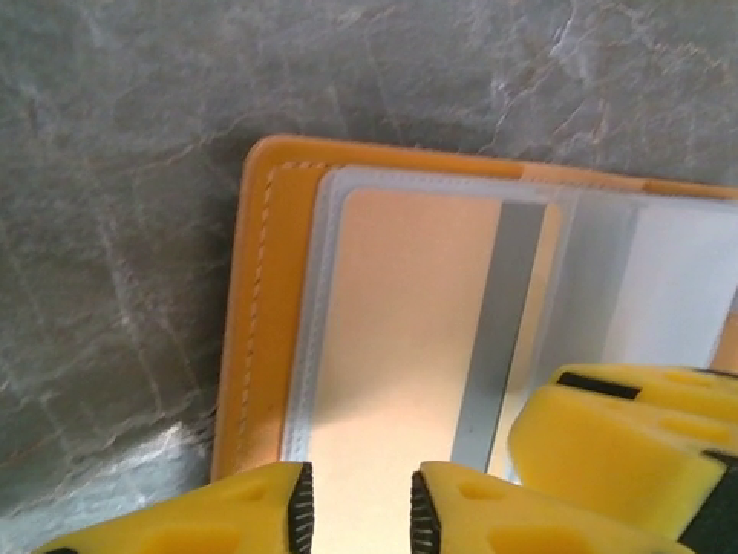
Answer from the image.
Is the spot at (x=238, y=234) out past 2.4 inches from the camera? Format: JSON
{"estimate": true}
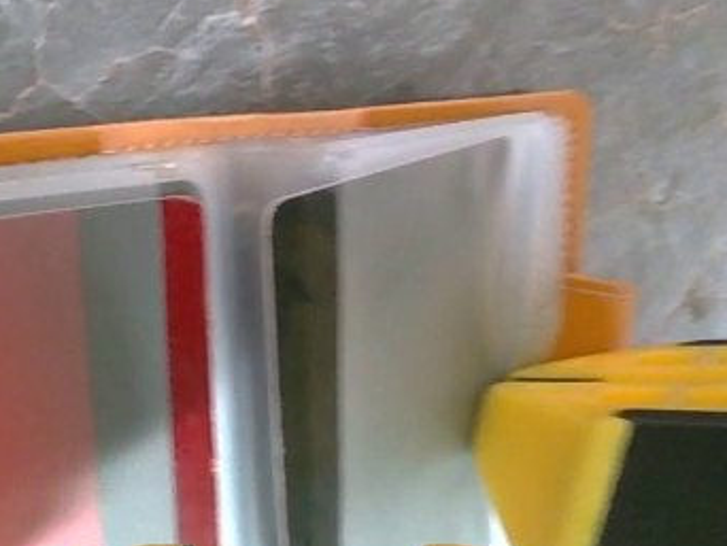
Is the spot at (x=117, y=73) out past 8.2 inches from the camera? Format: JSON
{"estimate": false}
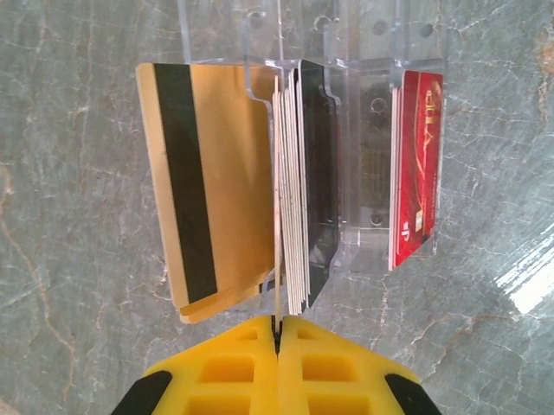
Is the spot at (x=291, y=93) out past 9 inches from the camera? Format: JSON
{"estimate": false}
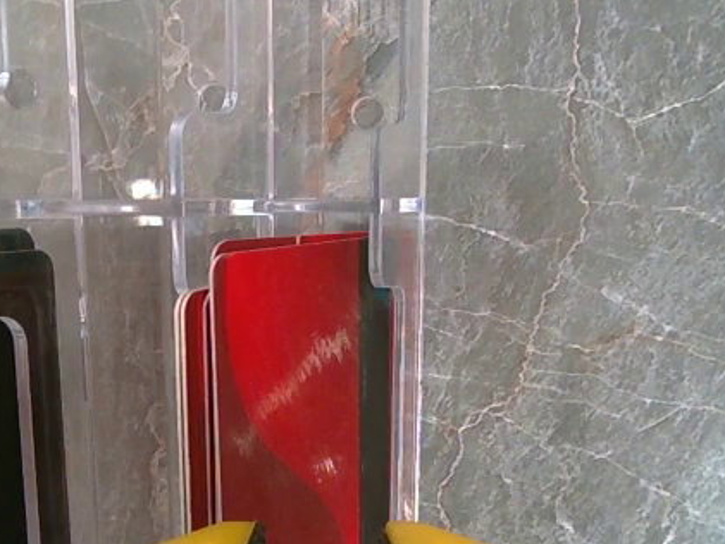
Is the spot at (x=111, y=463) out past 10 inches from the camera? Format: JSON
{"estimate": false}
